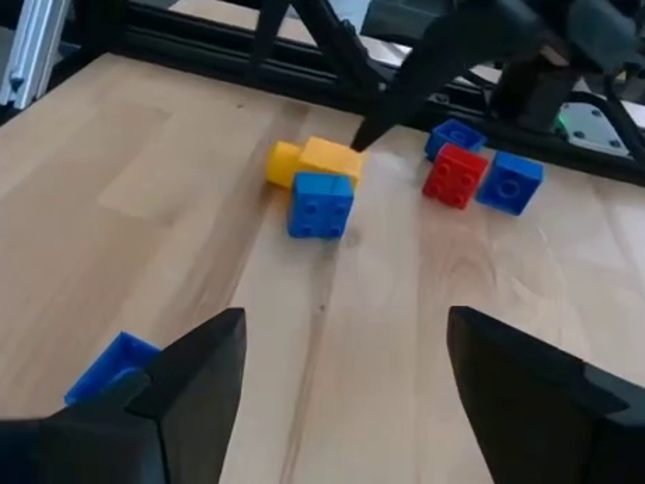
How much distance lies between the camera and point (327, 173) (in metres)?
0.263

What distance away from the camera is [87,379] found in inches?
6.15

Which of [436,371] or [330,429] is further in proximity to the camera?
[436,371]

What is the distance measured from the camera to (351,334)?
222 millimetres

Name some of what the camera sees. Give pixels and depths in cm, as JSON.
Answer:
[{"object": "red block", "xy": [456, 174], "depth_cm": 30.0}, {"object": "blue block", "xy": [321, 204], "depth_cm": 24.7}, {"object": "yellow block", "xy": [314, 162], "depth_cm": 26.5}]

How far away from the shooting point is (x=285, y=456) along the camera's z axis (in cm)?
17.4

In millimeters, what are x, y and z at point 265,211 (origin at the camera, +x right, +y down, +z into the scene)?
(-35, -19, 274)

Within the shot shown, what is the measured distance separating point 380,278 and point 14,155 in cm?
23.0

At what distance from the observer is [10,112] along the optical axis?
0.963 ft

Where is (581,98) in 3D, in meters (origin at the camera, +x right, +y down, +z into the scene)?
(0.210, -0.117, 0.379)

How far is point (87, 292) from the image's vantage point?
0.208 m

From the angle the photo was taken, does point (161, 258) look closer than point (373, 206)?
Yes

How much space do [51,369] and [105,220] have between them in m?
0.090

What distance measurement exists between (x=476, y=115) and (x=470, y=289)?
18.3 cm

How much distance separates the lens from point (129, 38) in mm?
374

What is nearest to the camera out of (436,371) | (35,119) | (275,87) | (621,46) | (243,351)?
(243,351)

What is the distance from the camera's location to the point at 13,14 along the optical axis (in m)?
0.361

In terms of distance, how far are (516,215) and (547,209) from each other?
1.24 inches
